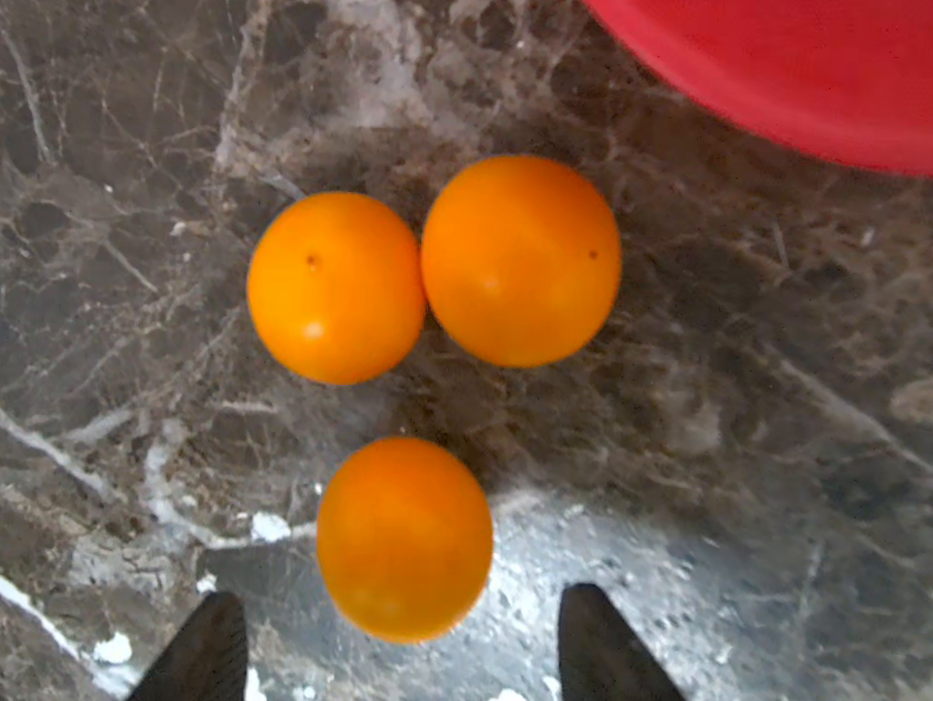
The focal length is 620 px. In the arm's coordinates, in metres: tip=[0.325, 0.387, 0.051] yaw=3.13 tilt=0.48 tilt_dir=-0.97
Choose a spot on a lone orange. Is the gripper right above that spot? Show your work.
Lone orange: pixel (403, 539)
Where the gripper would land: (418, 595)
Gap right in the picture: about -0.003 m
Gap up in the picture: about 0.008 m
Picture right, in the arm's axes = (cos(yaw), sin(yaw)) = (cos(3.13), sin(3.13)) = (-1.000, 0.012)
Picture up, in the arm's axes = (-sin(yaw), cos(yaw)) = (-0.012, -1.000)
Move = gap right * picture right + gap up * picture up = -0.003 * (-1.000, 0.012) + 0.008 * (-0.012, -1.000) = (0.003, -0.008) m
New position = tip + move = (0.325, 0.387) + (0.003, -0.008) = (0.328, 0.379) m
Distance to move = sqrt(0.003^2 + (-0.008)^2) = 0.009 m
Lined up (within 0.02 m)? 0.009 < 0.02, so yes
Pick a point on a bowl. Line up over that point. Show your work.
Bowl: pixel (904, 10)
Where the gripper would land: (418, 595)
Gap right in the picture: about 0.058 m
Gap up in the picture: about 0.080 m
Picture right, in the arm's axes = (cos(yaw), sin(yaw)) = (cos(3.13), sin(3.13)) = (-1.000, 0.012)
Picture up, in the arm's axes = (-sin(yaw), cos(yaw)) = (-0.012, -1.000)
Move = gap right * picture right + gap up * picture up = 0.058 * (-1.000, 0.012) + 0.080 * (-0.012, -1.000) = (-0.059, -0.079) m
New position = tip + move = (0.325, 0.387) + (-0.059, -0.079) = (0.266, 0.308) m
Distance to move = sqrt((-0.059)^2 + (-0.079)^2) = 0.099 m
Lined up already (within 0.02 m)? 0.099 >= 0.02, so no
